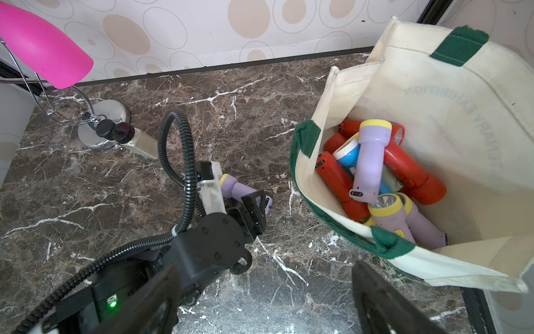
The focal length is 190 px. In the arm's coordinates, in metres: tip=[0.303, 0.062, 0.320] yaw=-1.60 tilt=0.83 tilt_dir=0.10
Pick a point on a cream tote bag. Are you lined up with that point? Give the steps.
Cream tote bag: at (433, 86)
Where the gripper would land if lowered vertically: (287, 248)
Gap right in the image ≈ 0.224 m
Gap up in the image ≈ 0.215 m
Image right, in the arm's axes = (cos(yaw), sin(yaw)) = (cos(-1.60), sin(-1.60)) = (-0.029, -1.000)
Image up, in the arm's axes = (-sin(yaw), cos(yaw)) = (1.000, -0.029)
Move = gap right * image right + gap up * image up = 0.224 * (-0.029, -1.000) + 0.215 * (1.000, -0.029) = (0.209, -0.230) m
Goal = tip + move = (0.303, 0.062) + (0.209, -0.230) = (0.512, -0.168) m
Length of the move = sqrt(0.209^2 + (-0.230)^2) = 0.311 m
Lined up (within 0.02 m)? 0.311 >= 0.02, so no
